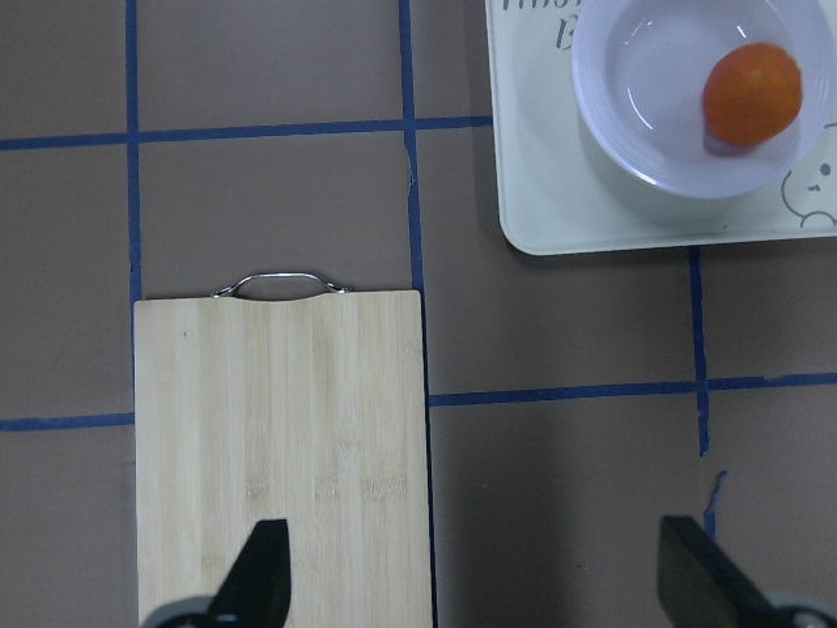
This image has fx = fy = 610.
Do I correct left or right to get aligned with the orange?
Right.
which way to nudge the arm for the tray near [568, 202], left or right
Right.
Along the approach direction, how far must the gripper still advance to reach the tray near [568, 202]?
379 mm.
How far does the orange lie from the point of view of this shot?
455 mm.
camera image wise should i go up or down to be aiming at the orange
Up.
